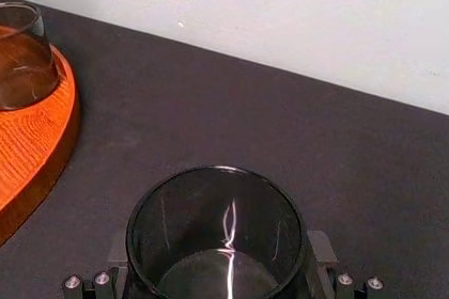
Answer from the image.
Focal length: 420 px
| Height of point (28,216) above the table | 0 centimeters. |
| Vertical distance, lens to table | 19 centimeters. |
